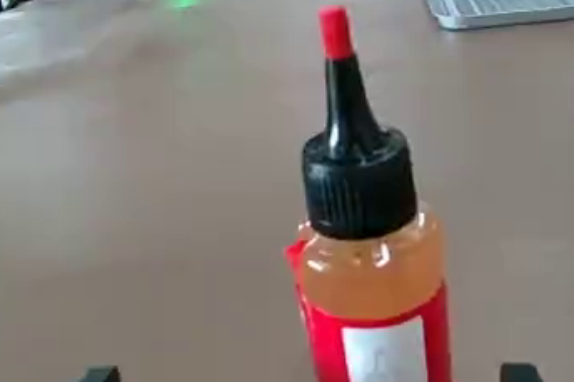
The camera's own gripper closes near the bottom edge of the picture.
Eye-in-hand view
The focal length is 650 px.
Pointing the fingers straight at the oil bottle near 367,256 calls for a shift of 1.2 centimeters right and 3.6 centimeters up.
